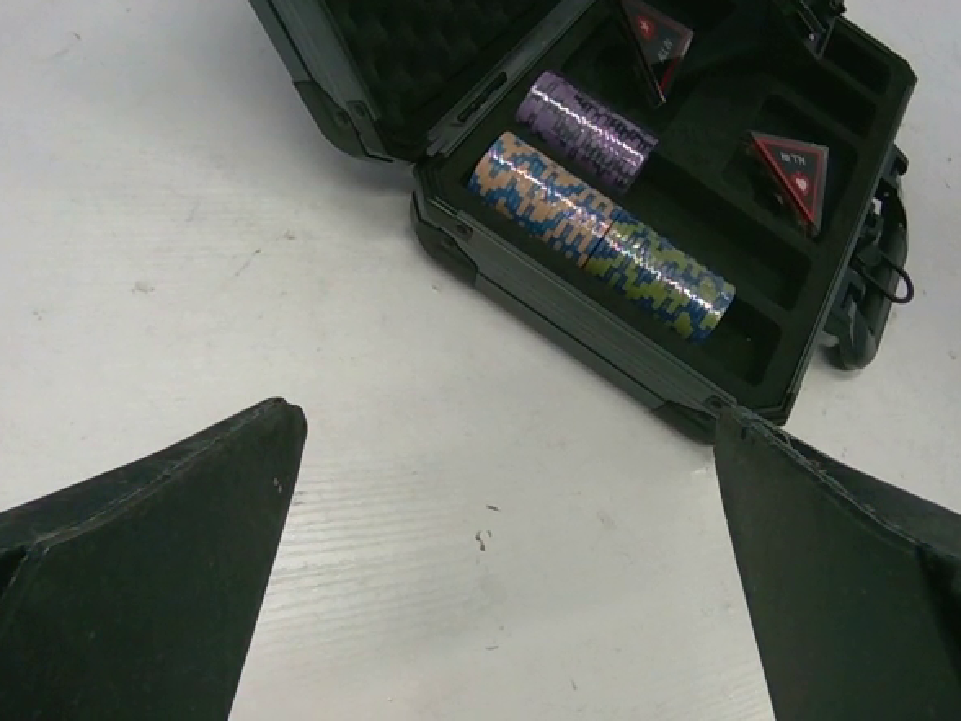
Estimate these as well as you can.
- Which way is the lid at [434, 2] from the fingertips, left or right, and how far?
A. 42 millimeters right
B. 42 millimeters left
- B.
- Teleop check — nudging the hand 180 millimeters forward, would it still be short of the lid at [434, 2]?
A. Yes
B. No
- A.
